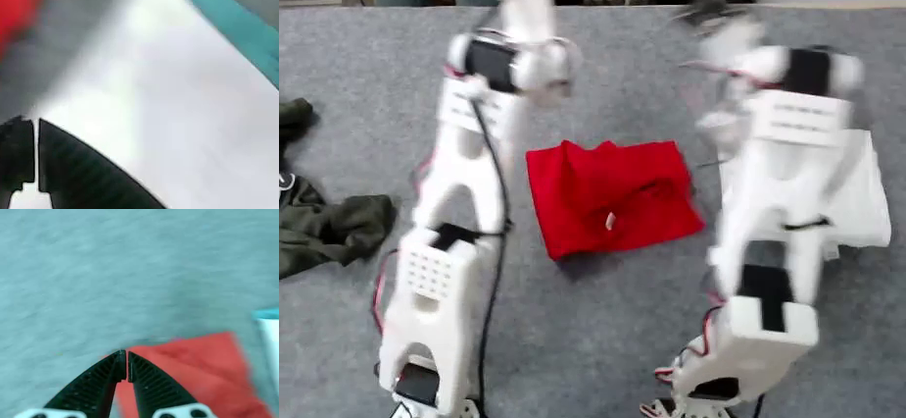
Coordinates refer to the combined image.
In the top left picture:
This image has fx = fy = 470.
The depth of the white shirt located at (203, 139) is 25.9 cm.
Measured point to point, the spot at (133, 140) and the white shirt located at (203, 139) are 3.9 cm apart.
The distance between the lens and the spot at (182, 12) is 24.1 cm.
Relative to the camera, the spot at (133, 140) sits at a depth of 24.7 cm.
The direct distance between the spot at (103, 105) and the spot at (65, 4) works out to 6.0 cm.
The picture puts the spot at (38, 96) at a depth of 25.9 cm.
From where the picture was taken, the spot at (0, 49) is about 24.3 cm away.
